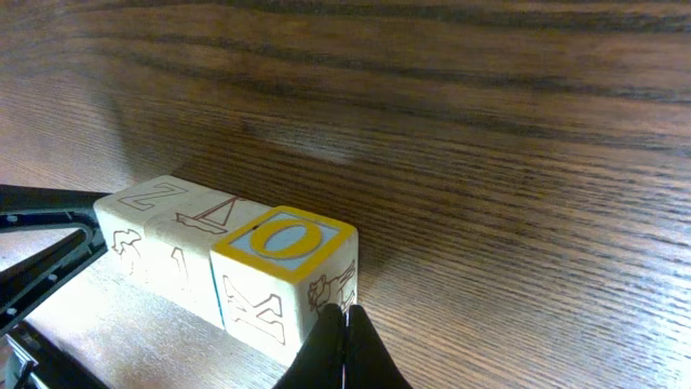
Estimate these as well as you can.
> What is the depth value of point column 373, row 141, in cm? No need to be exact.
Roughly 9 centimeters from the viewpoint.
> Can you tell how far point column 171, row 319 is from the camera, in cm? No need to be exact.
20 centimeters from the camera.
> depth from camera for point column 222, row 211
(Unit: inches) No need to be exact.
The camera is 4 inches from point column 222, row 211.
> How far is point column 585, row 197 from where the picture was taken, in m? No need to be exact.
Around 0.07 meters.
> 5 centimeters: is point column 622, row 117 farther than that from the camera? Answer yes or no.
yes
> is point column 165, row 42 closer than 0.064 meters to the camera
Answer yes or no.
no
